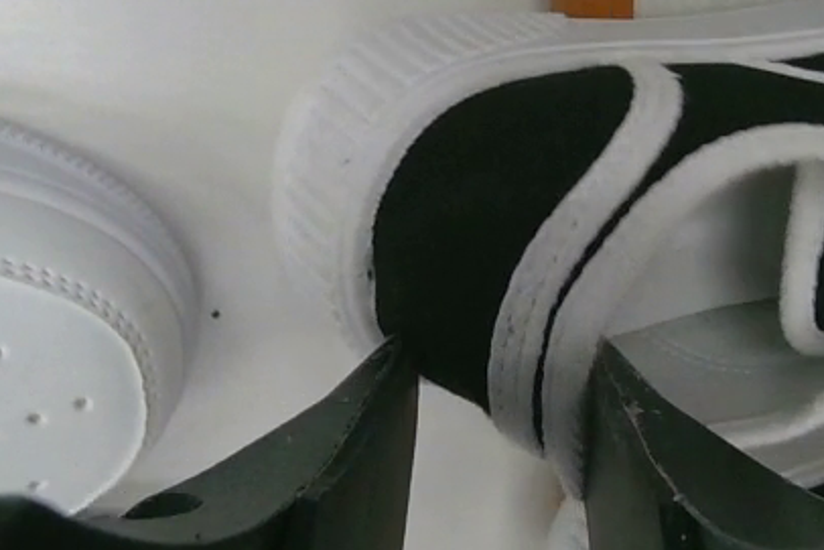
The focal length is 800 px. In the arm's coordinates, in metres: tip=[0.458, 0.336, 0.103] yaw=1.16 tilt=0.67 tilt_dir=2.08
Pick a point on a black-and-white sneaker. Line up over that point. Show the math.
Black-and-white sneaker: pixel (733, 258)
Spot straight below the gripper: (495, 347)
Offset right in the picture ≈ 0.065 m
Offset up in the picture ≈ 0.003 m
Picture right, in the arm's axes = (cos(yaw), sin(yaw)) = (cos(1.16), sin(1.16)) = (0.399, 0.917)
Picture up, in the arm's axes = (-sin(yaw), cos(yaw)) = (-0.917, 0.399)
Move = offset right × picture right + offset up × picture up = 0.065 × (0.399, 0.917) + 0.003 × (-0.917, 0.399) = (0.023, 0.061) m
Target = tip + move = (0.458, 0.336) + (0.023, 0.061) = (0.481, 0.397) m
Length of the move = √(0.023² + 0.061²) = 0.065 m
Lined up to begin with (within 0.02 m)? 0.065 ≥ 0.02, so no
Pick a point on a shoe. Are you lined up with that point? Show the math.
Shoe: pixel (31, 293)
Spot straight below the gripper: (495, 347)
Offset right in the picture ≈ -0.076 m
Offset up in the picture ≈ 0.011 m
Picture right, in the arm's axes = (cos(yaw), sin(yaw)) = (cos(1.16), sin(1.16)) = (0.399, 0.917)
Picture up, in the arm's axes = (-sin(yaw), cos(yaw)) = (-0.917, 0.399)
Move = offset right × picture right + offset up × picture up = -0.076 × (0.399, 0.917) + 0.011 × (-0.917, 0.399) = (-0.040, -0.065) m
Target = tip + move = (0.458, 0.336) + (-0.040, -0.065) = (0.418, 0.271) m
Length of the move = √((-0.040)² + (-0.065)²) = 0.076 m
Lined up (within 0.02 m)? 0.076 ≥ 0.02, so no
